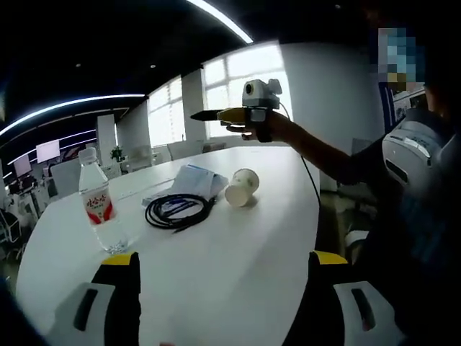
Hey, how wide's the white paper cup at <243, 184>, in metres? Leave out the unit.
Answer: 0.057
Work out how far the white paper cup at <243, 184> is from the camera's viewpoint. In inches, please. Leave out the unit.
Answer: 13.2
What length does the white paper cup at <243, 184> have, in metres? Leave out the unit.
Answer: 0.098
